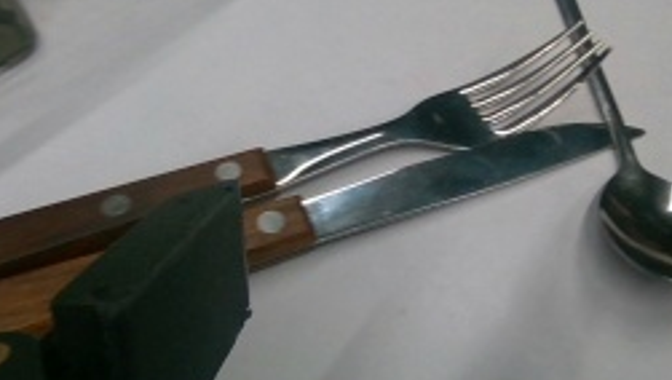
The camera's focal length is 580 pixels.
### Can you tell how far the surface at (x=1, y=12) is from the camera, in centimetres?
~17.7cm

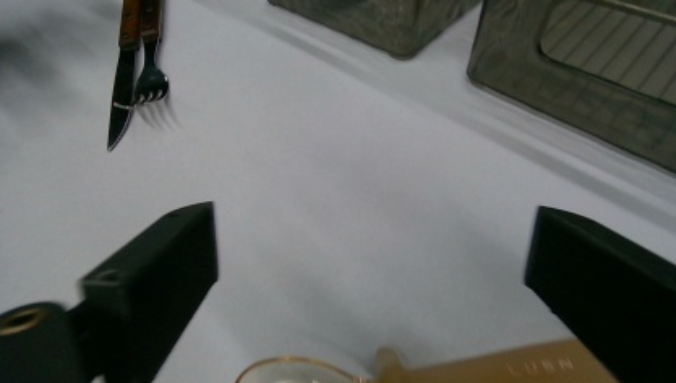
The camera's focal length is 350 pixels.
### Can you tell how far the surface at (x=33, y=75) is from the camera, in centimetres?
~27.5cm

